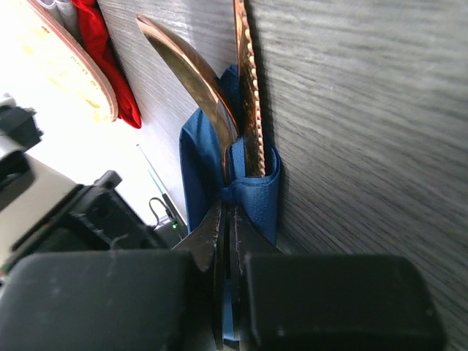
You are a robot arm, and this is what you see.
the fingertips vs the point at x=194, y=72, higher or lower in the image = lower
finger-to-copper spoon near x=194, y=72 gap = 7.8 centimeters
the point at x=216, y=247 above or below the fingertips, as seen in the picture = below
